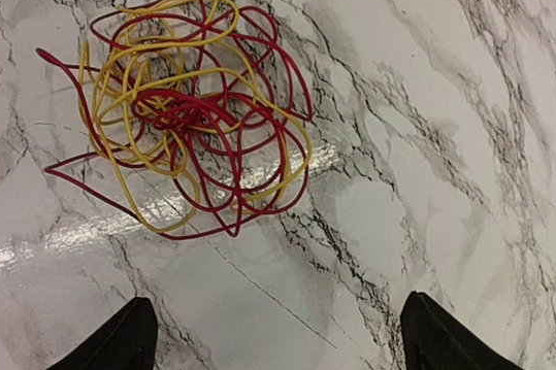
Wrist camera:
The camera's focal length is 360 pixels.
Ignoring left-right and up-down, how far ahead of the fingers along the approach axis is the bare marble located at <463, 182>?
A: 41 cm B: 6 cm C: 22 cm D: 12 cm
D
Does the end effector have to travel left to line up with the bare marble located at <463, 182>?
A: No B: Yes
A
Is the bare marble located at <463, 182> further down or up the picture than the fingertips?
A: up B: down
A
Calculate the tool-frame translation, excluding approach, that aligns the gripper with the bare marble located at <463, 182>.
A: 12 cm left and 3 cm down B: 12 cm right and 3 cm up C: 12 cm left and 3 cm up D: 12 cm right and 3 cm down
D
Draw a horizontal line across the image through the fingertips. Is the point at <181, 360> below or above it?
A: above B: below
B
